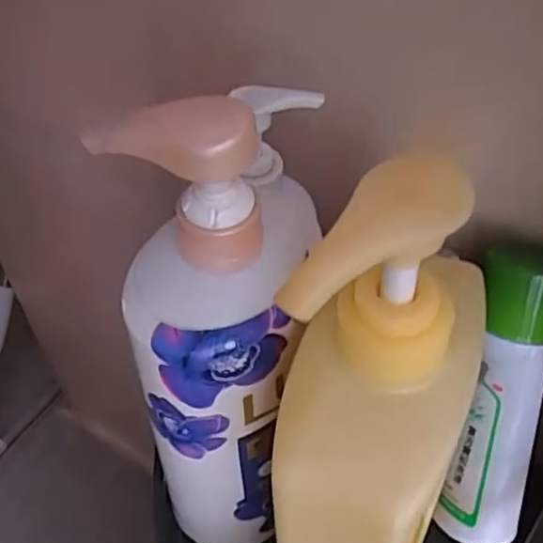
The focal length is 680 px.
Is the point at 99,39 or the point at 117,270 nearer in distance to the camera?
the point at 99,39

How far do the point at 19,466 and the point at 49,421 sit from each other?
0.269 feet

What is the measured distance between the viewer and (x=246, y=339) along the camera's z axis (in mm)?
250

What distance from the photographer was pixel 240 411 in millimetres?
281

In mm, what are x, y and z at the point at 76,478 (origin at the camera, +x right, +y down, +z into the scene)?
(-305, 325, 1043)

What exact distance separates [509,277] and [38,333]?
2.713 feet

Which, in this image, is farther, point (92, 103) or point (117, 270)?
point (117, 270)

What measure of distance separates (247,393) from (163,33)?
272mm

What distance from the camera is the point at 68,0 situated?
1.501 ft

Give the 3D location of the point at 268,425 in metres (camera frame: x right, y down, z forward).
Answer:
(-0.002, 0.067, 0.299)

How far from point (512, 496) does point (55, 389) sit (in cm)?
87.2

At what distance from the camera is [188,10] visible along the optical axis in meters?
0.390

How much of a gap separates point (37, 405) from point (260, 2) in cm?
88.3

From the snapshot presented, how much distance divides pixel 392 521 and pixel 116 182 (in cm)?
55.0

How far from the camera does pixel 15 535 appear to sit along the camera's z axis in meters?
0.994

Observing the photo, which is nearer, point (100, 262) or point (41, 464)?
point (100, 262)

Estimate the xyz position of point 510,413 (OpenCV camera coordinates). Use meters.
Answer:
(0.119, 0.071, 0.350)

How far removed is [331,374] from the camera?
21.9 centimetres

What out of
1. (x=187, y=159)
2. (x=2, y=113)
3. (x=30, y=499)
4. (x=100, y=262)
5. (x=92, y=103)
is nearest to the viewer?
(x=187, y=159)

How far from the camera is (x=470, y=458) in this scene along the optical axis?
1.202ft

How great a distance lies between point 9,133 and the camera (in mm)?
710

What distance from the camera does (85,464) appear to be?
3.449ft

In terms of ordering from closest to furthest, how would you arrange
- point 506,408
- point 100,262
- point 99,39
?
point 506,408 → point 99,39 → point 100,262
